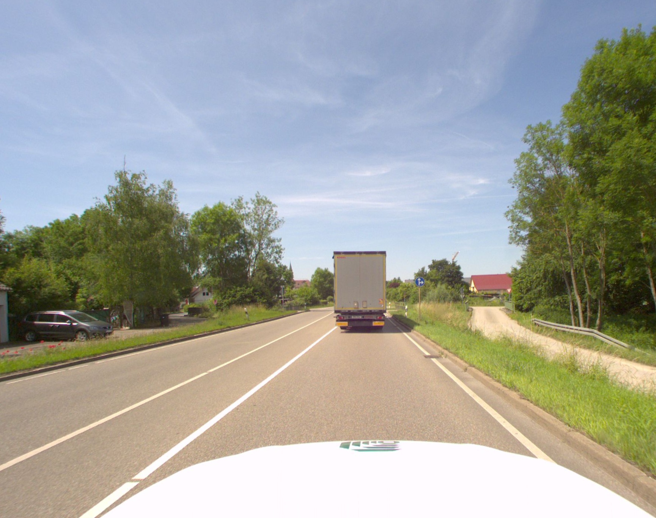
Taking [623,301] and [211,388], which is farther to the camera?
[623,301]

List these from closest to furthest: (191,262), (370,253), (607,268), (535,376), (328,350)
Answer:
1. (535,376)
2. (328,350)
3. (370,253)
4. (607,268)
5. (191,262)

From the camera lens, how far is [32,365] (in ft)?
29.9

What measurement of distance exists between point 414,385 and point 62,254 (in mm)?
66213

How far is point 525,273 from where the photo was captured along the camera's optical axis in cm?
3504

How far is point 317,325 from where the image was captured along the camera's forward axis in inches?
925

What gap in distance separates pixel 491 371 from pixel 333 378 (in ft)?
9.98

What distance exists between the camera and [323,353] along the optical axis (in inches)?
425

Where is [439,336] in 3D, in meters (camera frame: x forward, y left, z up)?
(11.99, -3.83, -2.60)

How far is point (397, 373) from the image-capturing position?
7.45m

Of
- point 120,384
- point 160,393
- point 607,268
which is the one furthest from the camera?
point 607,268

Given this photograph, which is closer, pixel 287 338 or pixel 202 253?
pixel 287 338

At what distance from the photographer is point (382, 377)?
276 inches

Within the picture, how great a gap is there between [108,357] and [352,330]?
10909mm

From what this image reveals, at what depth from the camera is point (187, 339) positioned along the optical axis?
53.2 feet

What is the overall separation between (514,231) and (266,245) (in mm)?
40151

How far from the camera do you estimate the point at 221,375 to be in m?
7.78

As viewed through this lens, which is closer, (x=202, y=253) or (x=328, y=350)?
(x=328, y=350)

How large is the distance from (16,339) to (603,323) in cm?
3653

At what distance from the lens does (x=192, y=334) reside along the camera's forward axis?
1734 centimetres

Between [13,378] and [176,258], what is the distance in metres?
25.1

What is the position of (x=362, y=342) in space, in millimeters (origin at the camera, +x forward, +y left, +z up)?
(13212, -1324, -3060)

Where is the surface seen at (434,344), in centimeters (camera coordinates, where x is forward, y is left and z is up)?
(1138, -346, -272)
